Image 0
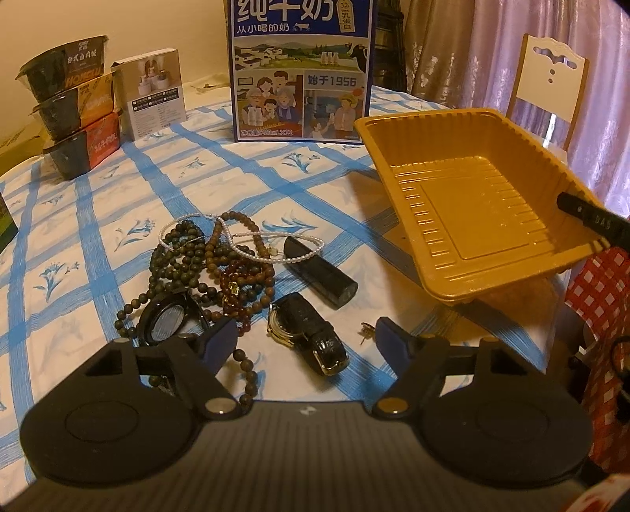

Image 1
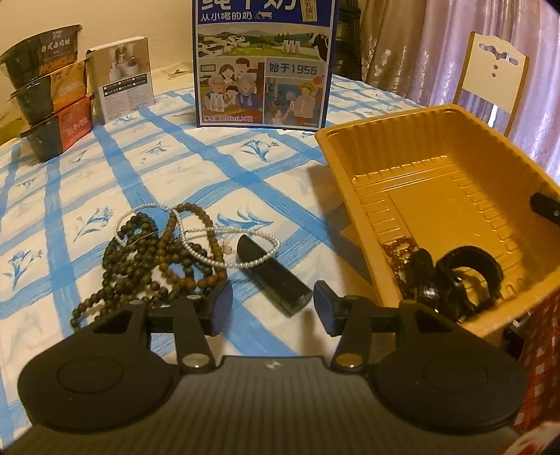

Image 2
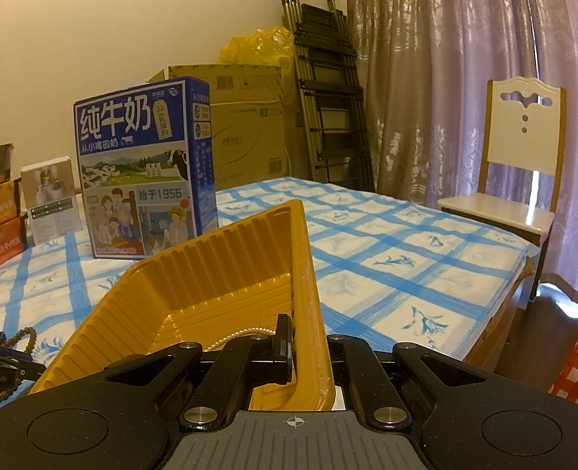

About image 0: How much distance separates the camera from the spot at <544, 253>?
Maybe 0.221 meters.

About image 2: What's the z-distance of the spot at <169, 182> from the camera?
The camera is 0.457 meters from the spot at <169, 182>.

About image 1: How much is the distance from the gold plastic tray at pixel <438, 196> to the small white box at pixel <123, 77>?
That's roughly 0.628 meters.

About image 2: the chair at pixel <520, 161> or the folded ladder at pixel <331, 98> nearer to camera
Looks like the chair.

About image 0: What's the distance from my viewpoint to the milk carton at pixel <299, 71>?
Approximately 0.398 meters.

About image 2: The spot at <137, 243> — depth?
I'd say 0.493 meters.

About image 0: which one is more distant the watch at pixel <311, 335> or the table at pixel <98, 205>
The table.

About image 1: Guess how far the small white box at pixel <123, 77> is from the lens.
Approximately 0.444 meters.

